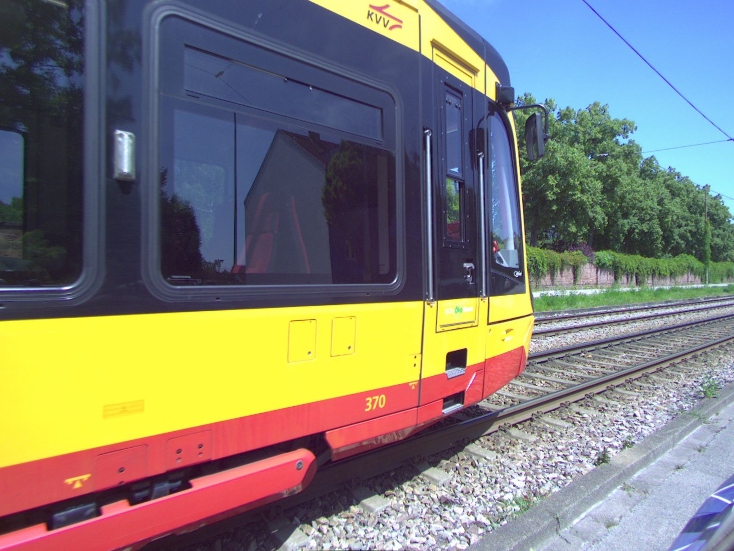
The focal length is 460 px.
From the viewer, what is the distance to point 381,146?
9.37ft

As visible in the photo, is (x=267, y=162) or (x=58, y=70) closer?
(x=58, y=70)

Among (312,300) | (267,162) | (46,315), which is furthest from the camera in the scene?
(267,162)

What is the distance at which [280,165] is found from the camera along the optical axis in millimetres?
4983

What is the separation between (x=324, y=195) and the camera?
3.42 meters

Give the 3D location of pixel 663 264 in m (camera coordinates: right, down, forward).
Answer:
(29.66, -1.04, 46.09)

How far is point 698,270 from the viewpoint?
5856cm

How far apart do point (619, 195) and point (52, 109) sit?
165 ft

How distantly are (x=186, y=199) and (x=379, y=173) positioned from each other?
115 cm

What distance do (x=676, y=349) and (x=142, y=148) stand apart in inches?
405

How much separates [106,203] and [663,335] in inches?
491

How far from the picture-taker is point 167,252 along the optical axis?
138 inches

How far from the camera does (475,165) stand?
11.8 ft

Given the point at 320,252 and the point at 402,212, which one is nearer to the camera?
the point at 402,212

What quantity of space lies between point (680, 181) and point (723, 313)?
52539mm

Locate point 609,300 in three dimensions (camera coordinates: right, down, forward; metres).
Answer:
(10.53, 1.04, 20.00)

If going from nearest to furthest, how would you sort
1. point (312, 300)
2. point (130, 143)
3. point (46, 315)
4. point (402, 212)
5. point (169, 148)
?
point (46, 315) → point (312, 300) → point (402, 212) → point (130, 143) → point (169, 148)

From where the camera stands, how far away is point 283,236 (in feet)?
7.73

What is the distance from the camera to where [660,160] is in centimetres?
5296

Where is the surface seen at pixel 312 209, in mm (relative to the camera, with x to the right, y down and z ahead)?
(-426, -490, 3506)

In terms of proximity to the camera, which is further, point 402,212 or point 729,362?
point 729,362

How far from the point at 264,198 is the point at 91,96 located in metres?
0.82

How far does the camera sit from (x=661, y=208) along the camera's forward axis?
50106 mm
